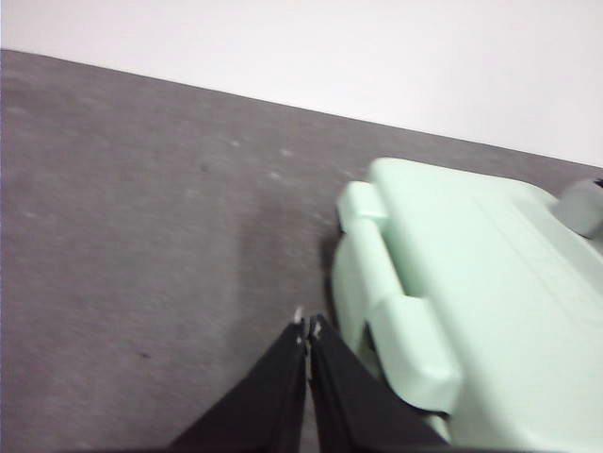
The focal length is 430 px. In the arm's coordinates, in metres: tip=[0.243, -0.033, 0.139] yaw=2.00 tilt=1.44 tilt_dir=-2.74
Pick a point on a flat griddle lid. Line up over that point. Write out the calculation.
Flat griddle lid: at (490, 284)
Spot straight below the gripper: below the picture
Error right in the picture ≈ 0.101 m
Error up in the picture ≈ 0.088 m
Picture right, in the arm's axes = (cos(yaw), sin(yaw)) = (cos(2.00), sin(2.00)) = (-0.416, 0.909)
Picture up, in the arm's axes = (-sin(yaw), cos(yaw)) = (-0.909, -0.416)
Move = error right · picture right + error up · picture up = 0.101 · (-0.416, 0.909) + 0.088 · (-0.909, -0.416) = (-0.122, 0.055) m
New position = tip + move = (0.243, -0.033) + (-0.122, 0.055) = (0.121, 0.022) m
Distance to move = √((-0.122)² + 0.055²) = 0.134 m
Lined up to begin with (within 0.02 m)? 0.134 ≥ 0.02, so no
